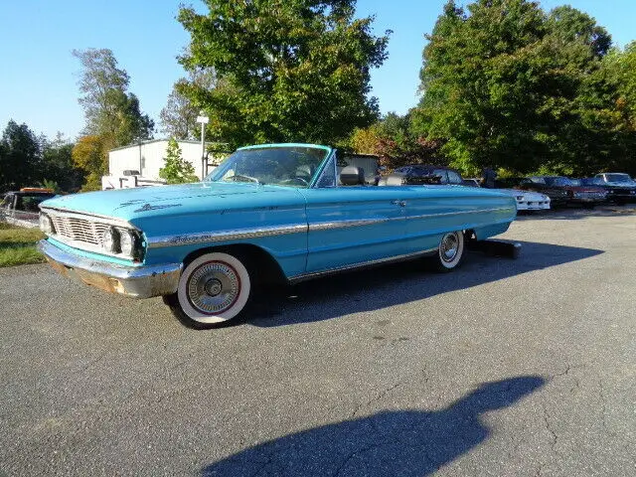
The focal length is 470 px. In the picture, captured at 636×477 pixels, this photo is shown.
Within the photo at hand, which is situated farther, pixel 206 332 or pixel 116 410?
pixel 206 332

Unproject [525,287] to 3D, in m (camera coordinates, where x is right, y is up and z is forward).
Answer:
(2.42, -0.57, 5.48)

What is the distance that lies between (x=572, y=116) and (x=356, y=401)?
20.8m

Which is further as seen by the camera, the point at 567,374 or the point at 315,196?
the point at 315,196

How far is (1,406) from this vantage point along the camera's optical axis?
2529mm

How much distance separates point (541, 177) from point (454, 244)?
1614 centimetres

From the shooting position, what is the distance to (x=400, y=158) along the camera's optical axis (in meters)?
25.7

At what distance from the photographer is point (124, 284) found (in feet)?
10.8

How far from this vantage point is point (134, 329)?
12.1 ft

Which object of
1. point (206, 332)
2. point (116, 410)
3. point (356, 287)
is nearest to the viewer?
point (116, 410)

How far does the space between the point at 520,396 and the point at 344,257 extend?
2.14 m

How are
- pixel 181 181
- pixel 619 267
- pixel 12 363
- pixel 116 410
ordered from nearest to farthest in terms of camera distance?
pixel 116 410 < pixel 12 363 < pixel 619 267 < pixel 181 181

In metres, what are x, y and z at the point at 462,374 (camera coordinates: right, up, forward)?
(0.95, -0.90, 3.10)

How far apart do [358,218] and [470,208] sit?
2322 millimetres

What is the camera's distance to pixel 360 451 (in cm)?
224

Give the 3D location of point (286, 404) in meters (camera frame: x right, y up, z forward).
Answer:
(-0.18, -0.93, 2.64)

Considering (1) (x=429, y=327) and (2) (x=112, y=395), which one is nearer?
(2) (x=112, y=395)

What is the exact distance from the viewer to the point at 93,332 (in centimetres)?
362

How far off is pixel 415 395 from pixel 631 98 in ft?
125

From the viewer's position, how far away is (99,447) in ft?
7.22

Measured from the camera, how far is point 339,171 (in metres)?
4.85

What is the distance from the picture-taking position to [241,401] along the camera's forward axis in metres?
2.65

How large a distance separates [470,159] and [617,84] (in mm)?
18967
